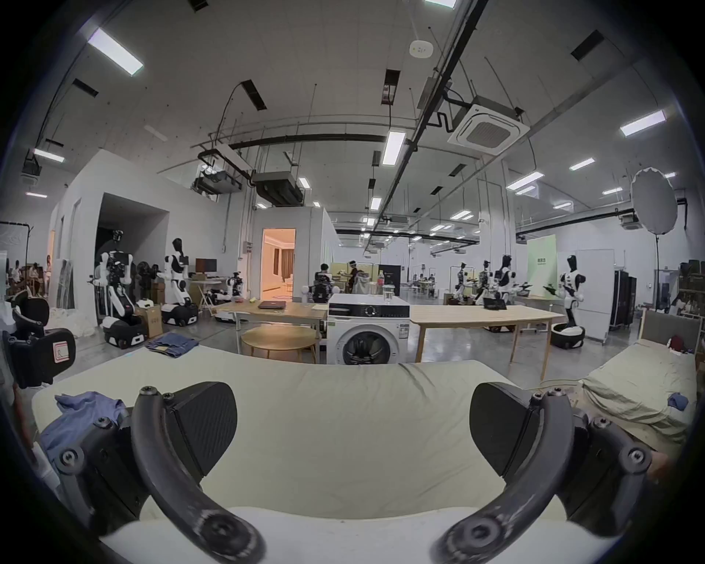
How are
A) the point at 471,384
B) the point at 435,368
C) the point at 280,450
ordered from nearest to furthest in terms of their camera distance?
the point at 280,450 → the point at 471,384 → the point at 435,368

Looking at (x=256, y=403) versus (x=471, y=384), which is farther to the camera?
(x=471, y=384)

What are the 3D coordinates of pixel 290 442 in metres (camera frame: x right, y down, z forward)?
(-0.173, 0.448, 0.459)

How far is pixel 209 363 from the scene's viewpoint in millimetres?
824

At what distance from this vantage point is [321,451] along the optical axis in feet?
1.431

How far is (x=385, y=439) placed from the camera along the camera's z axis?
1.625 ft

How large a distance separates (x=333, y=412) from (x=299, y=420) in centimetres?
12.4

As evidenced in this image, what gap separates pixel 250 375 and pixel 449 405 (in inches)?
33.09

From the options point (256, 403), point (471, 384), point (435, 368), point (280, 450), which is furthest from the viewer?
point (435, 368)

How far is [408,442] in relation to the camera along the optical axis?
47.8cm

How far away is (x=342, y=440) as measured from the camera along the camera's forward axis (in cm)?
49.1

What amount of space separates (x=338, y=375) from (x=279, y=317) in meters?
0.882

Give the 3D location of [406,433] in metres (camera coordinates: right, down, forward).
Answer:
(0.167, 0.463, 0.522)

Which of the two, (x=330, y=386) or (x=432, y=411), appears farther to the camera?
(x=330, y=386)

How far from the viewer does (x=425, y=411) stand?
2.063 ft

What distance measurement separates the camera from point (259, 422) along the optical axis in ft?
1.694

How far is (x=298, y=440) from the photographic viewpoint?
0.473 m

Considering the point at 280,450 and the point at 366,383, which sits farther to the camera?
the point at 366,383

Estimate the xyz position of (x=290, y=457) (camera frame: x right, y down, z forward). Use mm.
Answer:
(-159, 451, 398)

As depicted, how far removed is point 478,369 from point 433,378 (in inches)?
11.63

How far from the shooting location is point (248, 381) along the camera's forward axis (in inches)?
29.82

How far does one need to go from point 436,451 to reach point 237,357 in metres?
1.014

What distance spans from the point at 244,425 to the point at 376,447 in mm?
397
